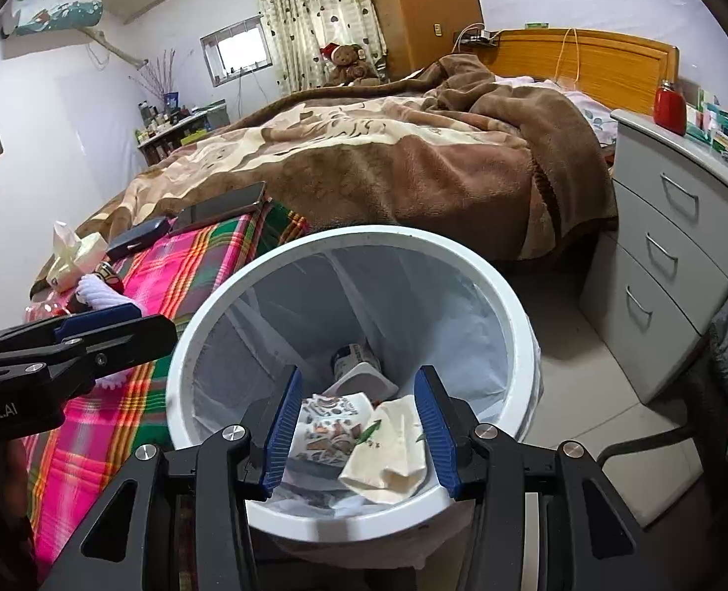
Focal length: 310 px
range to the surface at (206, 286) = 26.2 cm
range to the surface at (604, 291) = 60.0 cm
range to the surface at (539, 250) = 54.9 cm
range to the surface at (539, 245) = 54.3 cm
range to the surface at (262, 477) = 6.4 cm
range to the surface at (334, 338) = 32.5 cm
